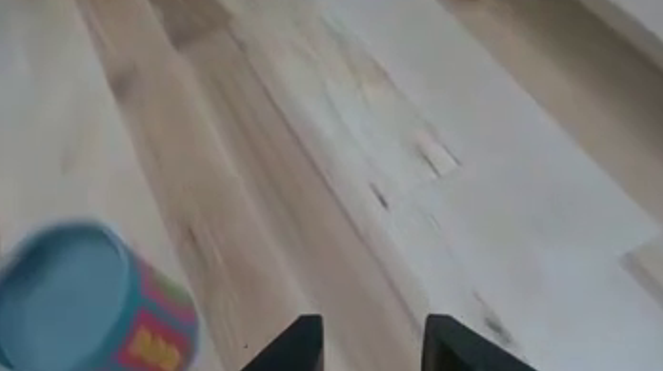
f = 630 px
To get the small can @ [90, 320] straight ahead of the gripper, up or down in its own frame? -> Down.
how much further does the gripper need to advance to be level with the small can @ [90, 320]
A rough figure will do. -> About 11 centimetres.
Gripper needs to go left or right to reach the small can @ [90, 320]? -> Left.
